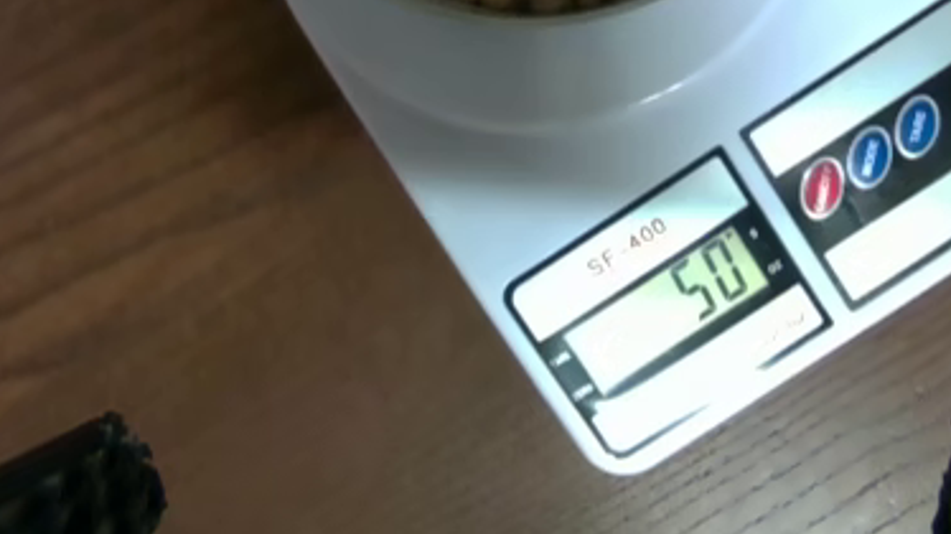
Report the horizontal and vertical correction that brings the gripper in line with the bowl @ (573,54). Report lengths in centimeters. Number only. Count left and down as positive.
(-0.5, -1.9)
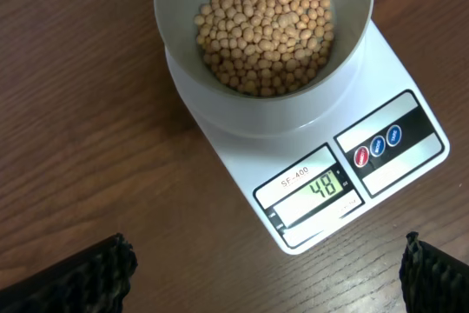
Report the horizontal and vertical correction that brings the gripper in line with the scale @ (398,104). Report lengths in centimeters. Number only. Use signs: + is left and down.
(-9.6, -1.5)
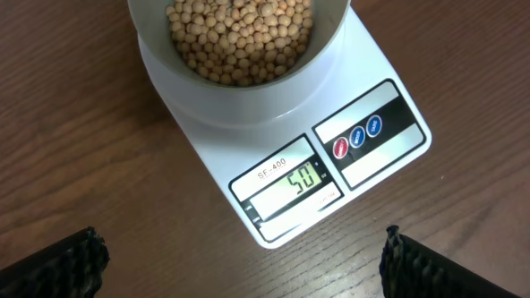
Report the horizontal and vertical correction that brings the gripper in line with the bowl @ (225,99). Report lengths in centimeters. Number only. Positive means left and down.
(1.2, -2.0)
